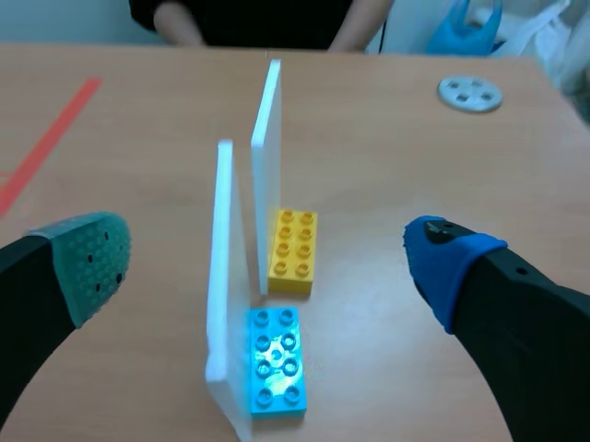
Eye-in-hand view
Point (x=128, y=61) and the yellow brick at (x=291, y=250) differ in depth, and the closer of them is the yellow brick at (x=291, y=250).
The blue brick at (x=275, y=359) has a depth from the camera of 22.7 cm.
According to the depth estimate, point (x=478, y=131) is 42.1 cm from the camera.
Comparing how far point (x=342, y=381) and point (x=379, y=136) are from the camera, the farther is point (x=379, y=136).
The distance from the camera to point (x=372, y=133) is 41.1 cm.
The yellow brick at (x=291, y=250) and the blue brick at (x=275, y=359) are 8.1 cm apart.
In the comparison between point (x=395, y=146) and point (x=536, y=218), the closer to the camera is point (x=536, y=218).
